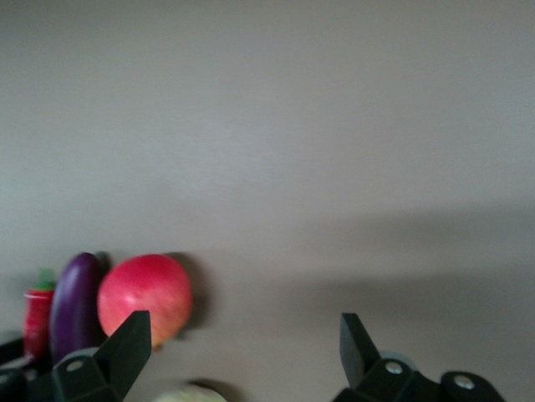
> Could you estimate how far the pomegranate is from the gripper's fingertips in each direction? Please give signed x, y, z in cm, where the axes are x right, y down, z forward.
(-8.3, 0.4, 9.2)
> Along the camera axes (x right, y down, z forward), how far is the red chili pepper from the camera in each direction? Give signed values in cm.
(-22.8, 13.2, 31.4)
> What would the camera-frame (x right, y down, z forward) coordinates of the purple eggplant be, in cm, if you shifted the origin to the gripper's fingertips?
(-17.2, 5.7, 13.9)
